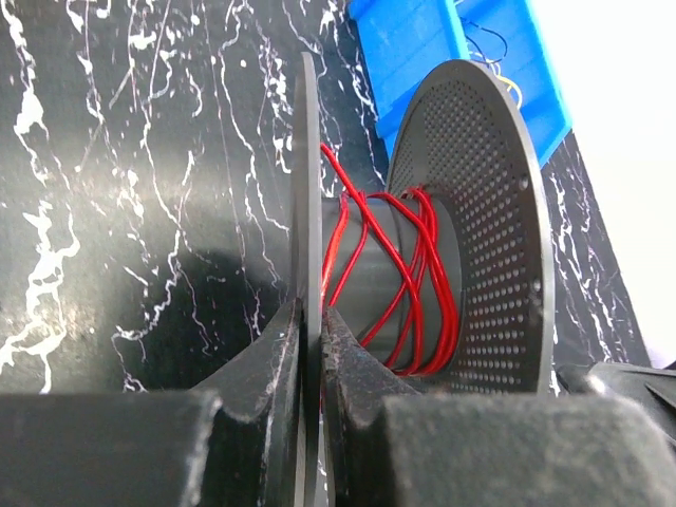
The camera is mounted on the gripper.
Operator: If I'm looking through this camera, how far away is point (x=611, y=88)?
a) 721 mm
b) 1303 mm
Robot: a
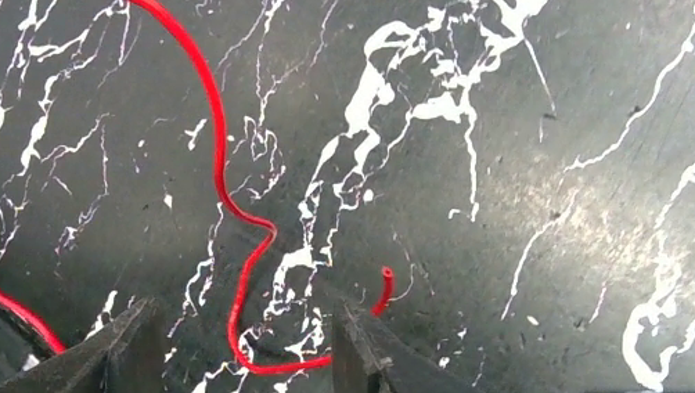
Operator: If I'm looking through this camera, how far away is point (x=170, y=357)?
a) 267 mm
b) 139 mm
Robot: a
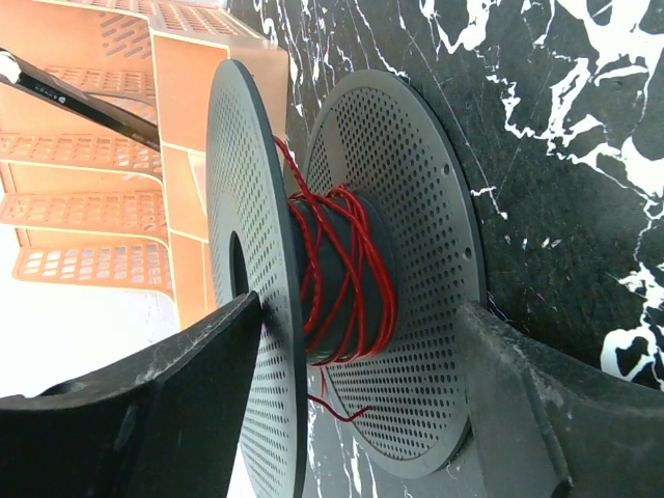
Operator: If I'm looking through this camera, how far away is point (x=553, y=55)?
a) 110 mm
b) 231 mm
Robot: a
